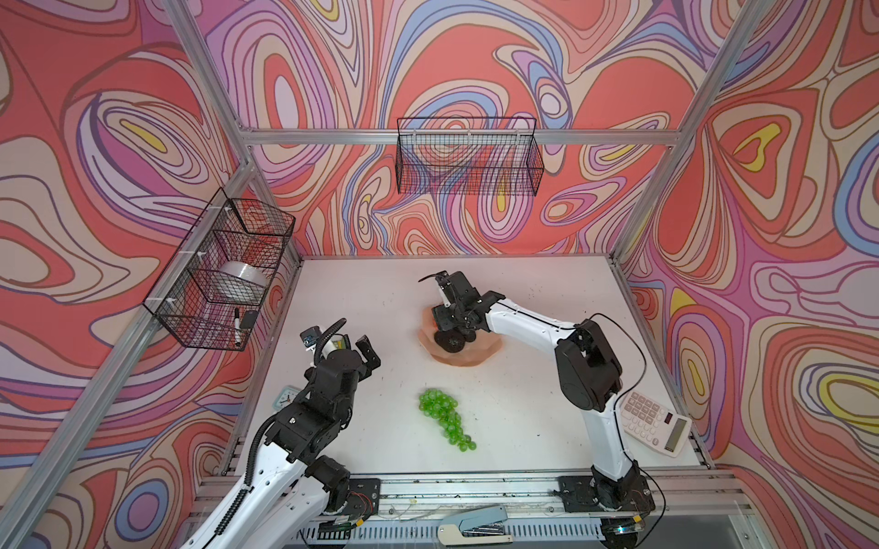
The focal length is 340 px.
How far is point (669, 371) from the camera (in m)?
1.003
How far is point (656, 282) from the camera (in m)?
1.060
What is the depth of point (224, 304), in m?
0.765
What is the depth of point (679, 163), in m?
0.964
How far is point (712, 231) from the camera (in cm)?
83.6
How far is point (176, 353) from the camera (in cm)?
71.1
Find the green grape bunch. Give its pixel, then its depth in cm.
(435, 404), 83.5 cm
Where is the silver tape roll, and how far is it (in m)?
(233, 281), 0.708 m
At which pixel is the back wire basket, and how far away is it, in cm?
(489, 156), 100.0 cm
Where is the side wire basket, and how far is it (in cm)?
(214, 287), 72.5 cm
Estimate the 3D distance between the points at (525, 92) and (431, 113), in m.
0.252
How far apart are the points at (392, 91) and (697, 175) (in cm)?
82.0
